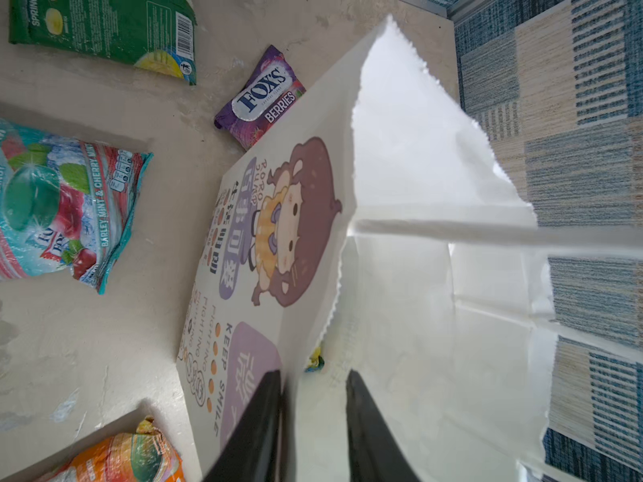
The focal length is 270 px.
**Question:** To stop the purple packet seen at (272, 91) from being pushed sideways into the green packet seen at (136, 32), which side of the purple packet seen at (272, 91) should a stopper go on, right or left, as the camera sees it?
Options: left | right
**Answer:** left

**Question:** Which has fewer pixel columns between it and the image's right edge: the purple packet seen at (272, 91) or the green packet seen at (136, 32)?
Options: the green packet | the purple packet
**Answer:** the purple packet

